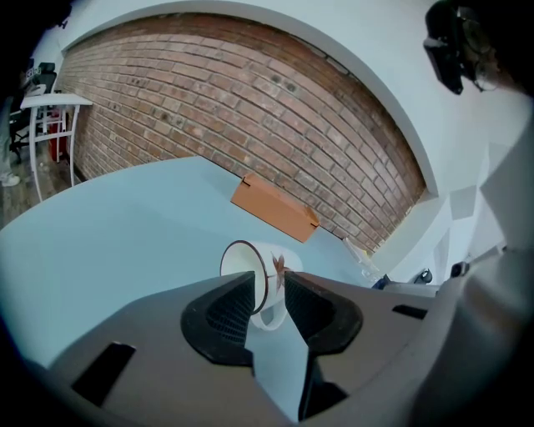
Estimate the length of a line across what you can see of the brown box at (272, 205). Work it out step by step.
Real size ≈ 23.3 cm
Opposite edges: (238, 185), (313, 230)
Size in pixels = √((313 - 238)² + (230 - 185)²) = 87 px
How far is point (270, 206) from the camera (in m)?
0.317
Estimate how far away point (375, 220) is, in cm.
62.7
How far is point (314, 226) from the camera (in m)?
0.332
